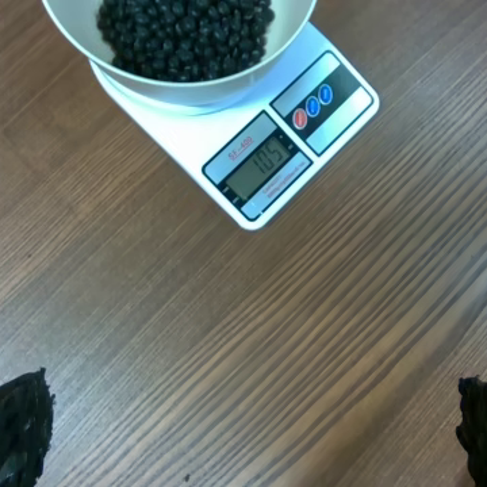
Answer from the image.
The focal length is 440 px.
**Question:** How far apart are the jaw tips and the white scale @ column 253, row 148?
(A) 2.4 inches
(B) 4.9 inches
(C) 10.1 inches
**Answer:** (C) 10.1 inches

